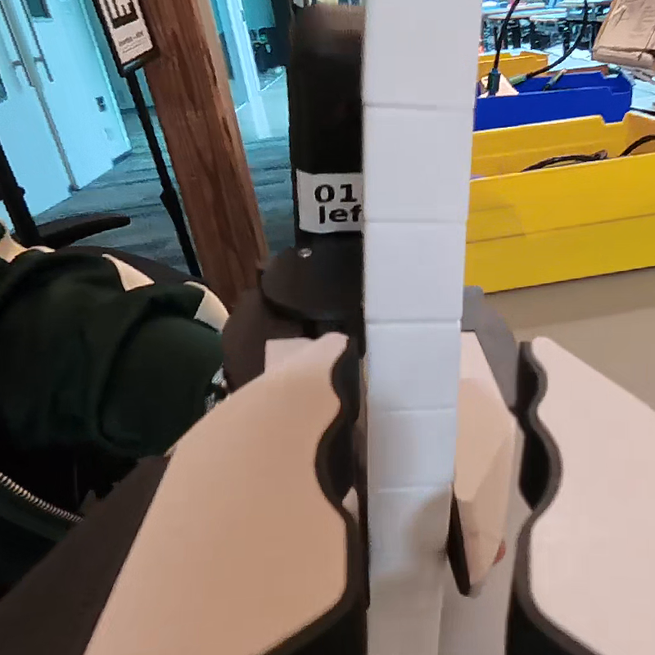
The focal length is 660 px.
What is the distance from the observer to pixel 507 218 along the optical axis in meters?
0.53

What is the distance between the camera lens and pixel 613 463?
0.287 ft

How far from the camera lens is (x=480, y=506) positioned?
157mm

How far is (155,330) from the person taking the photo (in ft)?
1.36

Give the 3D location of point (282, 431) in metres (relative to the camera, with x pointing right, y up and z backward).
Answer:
(-0.006, -0.016, -0.102)

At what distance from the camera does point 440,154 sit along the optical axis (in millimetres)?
117

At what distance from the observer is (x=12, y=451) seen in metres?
0.42

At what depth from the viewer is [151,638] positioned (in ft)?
0.23

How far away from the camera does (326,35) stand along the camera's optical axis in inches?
8.03

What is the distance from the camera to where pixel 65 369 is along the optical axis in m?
0.41
